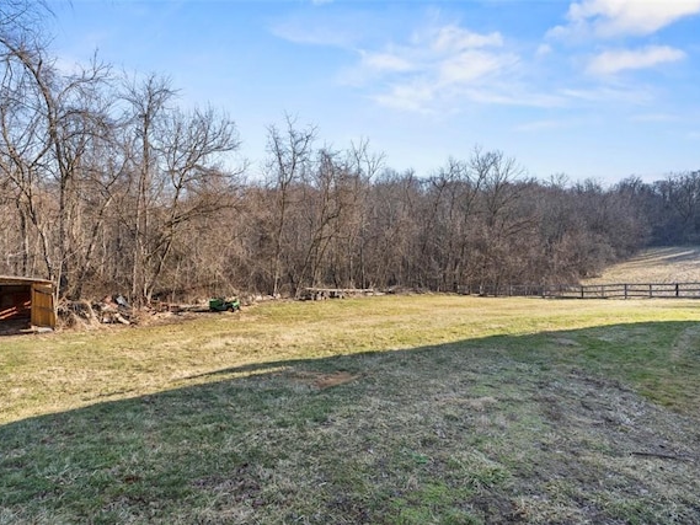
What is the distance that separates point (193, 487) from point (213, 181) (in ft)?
44.4

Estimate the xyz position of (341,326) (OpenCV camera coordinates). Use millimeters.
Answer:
(-242, 1746, 11591)

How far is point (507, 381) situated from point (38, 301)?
10.9m

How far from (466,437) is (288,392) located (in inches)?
90.8

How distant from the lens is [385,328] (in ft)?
36.3

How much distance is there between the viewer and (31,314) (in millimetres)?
10573

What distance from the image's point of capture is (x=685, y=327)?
426 inches

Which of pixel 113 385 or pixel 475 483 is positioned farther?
pixel 113 385

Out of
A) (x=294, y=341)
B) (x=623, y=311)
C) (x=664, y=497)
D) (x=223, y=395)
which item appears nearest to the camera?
(x=664, y=497)

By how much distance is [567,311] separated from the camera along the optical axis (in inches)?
592

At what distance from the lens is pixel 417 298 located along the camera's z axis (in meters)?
22.5

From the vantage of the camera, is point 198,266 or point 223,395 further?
point 198,266

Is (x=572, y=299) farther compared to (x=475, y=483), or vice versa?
(x=572, y=299)

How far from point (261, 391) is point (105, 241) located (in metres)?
11.9

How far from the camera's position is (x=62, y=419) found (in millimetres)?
4352

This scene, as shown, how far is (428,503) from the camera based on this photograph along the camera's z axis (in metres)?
2.85

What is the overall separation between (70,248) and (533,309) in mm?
15993

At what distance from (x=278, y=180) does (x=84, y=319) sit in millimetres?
12717

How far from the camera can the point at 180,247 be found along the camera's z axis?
15.7 metres

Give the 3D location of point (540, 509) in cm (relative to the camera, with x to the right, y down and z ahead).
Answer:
(126, 163, 283)

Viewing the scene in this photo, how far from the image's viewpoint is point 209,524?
2571 millimetres

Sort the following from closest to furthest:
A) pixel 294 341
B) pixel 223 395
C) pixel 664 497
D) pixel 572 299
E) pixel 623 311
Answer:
pixel 664 497, pixel 223 395, pixel 294 341, pixel 623 311, pixel 572 299

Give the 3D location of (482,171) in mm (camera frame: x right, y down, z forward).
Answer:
(9895, -6788, 31980)
